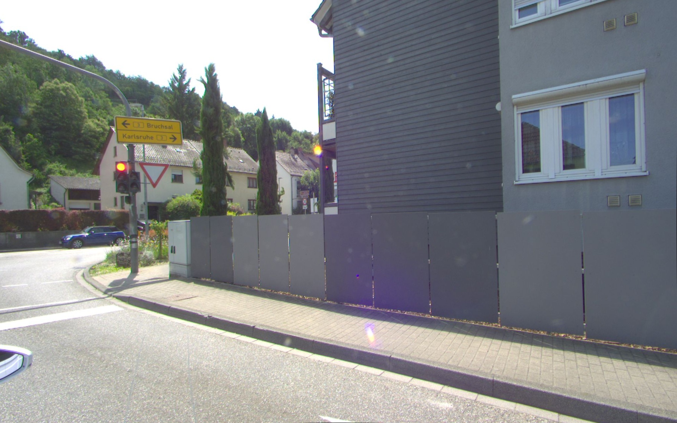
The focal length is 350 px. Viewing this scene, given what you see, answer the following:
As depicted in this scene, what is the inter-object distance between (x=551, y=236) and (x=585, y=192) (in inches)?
81.5

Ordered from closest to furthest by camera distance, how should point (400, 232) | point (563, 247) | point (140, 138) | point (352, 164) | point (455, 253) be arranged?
point (563, 247) → point (455, 253) → point (400, 232) → point (352, 164) → point (140, 138)

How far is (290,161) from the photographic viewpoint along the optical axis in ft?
183

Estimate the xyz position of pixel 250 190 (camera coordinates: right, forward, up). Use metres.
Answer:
(-11.42, 44.95, 3.47)

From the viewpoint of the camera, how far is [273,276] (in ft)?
21.9

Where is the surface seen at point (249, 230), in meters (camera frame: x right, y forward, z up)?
(-1.84, 7.11, -0.24)

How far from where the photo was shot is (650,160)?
5089mm

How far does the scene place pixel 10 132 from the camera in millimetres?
49209

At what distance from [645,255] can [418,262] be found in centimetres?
250

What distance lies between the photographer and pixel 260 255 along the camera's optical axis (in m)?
6.89

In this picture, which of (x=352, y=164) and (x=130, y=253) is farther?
(x=130, y=253)

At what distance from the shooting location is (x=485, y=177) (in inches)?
294

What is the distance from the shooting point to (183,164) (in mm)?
37701

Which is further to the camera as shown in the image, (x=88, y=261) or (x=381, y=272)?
(x=88, y=261)

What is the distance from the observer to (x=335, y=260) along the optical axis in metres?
5.73

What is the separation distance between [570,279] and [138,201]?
3785 cm

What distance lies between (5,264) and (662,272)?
699 inches

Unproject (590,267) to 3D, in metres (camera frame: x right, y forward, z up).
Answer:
(2.86, 3.94, -0.54)

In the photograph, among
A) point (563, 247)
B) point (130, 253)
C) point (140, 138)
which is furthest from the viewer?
point (130, 253)

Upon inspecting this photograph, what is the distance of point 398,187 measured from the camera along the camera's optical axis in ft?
28.3

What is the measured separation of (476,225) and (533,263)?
0.79 m

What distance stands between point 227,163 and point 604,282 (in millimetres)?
9137

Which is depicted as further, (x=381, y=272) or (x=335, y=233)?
(x=335, y=233)
